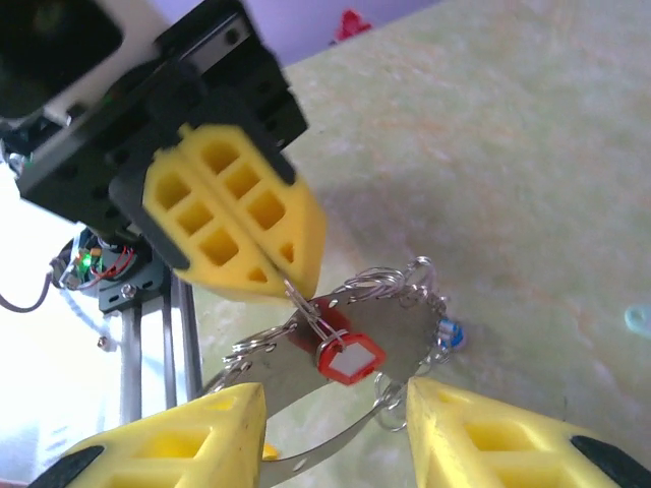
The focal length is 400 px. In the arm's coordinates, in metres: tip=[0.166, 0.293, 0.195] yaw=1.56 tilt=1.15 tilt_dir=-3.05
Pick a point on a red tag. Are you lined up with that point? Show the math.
Red tag: at (348, 358)
Where the gripper would land if lowered straight down: below the picture
Error right in the picture ≈ -0.004 m
Error up in the picture ≈ 0.028 m
Picture right, in the arm's axes = (cos(yaw), sin(yaw)) = (cos(1.56), sin(1.56)) = (0.011, 1.000)
Picture up, in the arm's axes = (-sin(yaw), cos(yaw)) = (-1.000, 0.011)
Move = error right * picture right + error up * picture up = -0.004 * (0.011, 1.000) + 0.028 * (-1.000, 0.011) = (-0.028, -0.004) m
Goal = tip + move = (0.166, 0.293) + (-0.028, -0.004) = (0.138, 0.289) m
Distance to move = sqrt((-0.028)^2 + (-0.004)^2) = 0.028 m
Lined up (within 0.02 m)? 0.028 >= 0.02, so no
